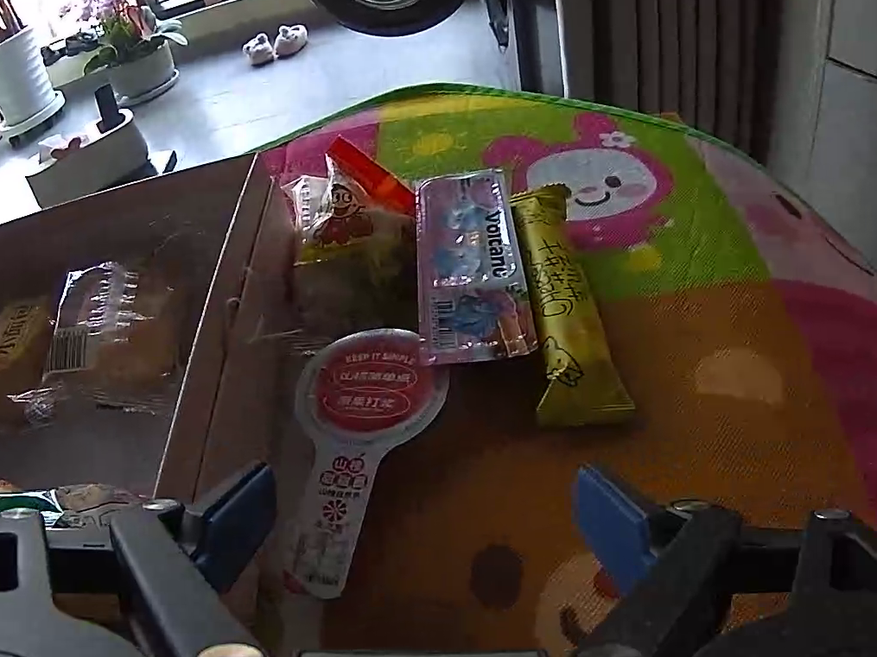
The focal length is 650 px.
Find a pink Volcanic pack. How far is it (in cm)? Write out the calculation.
Pixel: (470, 262)
Edges: (418, 275), (521, 259)
Size in the image = sqrt((521 - 418)^2 + (275 - 259)^2) = 104 px
Physical size ≈ 4.4 cm
Depth = focal length * physical size / size in the image = 650 * 4.4 / 104 = 27.5 cm
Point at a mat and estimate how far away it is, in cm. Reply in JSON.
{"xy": [801, 358], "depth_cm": 22.8}
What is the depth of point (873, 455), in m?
0.193
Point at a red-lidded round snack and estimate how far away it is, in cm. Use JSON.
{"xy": [371, 386], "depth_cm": 24.8}
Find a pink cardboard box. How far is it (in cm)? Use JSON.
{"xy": [204, 331], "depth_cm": 21.0}
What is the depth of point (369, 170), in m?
0.319
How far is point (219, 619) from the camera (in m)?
0.064
